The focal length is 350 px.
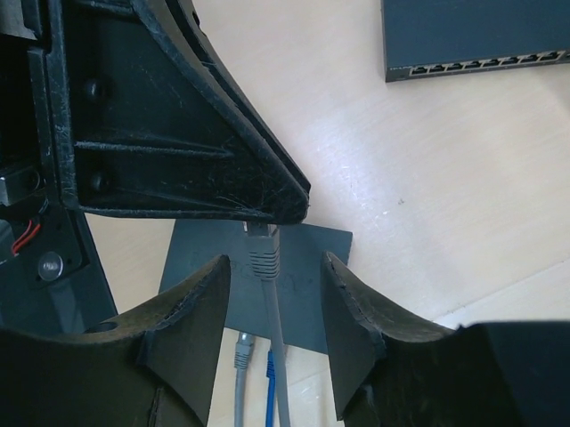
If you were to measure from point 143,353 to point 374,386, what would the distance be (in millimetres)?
42

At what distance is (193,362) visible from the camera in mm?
94

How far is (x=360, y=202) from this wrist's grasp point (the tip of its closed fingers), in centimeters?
17.9

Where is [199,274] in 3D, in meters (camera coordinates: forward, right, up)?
(0.118, -0.029, -0.020)

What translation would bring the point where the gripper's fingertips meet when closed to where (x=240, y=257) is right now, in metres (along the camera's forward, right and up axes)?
(0.155, -0.034, -0.016)

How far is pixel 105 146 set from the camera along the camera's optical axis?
0.364 feet

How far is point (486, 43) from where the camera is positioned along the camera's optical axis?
0.284 m

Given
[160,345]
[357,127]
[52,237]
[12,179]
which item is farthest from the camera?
[52,237]

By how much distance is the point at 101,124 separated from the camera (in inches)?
4.39

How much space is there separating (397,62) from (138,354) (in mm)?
307

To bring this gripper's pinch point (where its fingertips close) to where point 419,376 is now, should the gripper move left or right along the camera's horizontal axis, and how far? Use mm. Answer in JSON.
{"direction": "right", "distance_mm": 24}

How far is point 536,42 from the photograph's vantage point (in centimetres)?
27.5

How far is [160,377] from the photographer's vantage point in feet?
0.230

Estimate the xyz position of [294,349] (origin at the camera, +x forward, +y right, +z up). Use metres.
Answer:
(0.303, 0.007, -0.115)

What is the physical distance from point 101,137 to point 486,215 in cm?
28.6

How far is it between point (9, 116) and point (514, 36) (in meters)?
0.339

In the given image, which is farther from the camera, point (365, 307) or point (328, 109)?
point (328, 109)

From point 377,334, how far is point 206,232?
263 mm

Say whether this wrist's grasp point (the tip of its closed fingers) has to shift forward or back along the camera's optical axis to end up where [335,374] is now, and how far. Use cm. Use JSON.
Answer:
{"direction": "back", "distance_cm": 3.8}

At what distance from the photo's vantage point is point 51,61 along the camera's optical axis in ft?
0.313

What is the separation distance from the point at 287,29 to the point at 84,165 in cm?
30.3

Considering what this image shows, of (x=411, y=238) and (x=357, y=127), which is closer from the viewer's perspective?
(x=411, y=238)

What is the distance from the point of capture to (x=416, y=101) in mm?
314

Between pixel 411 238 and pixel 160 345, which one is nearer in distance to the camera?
pixel 160 345

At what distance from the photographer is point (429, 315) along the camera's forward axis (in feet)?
0.935

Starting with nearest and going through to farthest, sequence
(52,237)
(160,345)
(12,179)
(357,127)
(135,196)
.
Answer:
(160,345)
(12,179)
(135,196)
(357,127)
(52,237)

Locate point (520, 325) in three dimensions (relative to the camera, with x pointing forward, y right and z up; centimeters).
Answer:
(3.5, 2.4, -1.1)
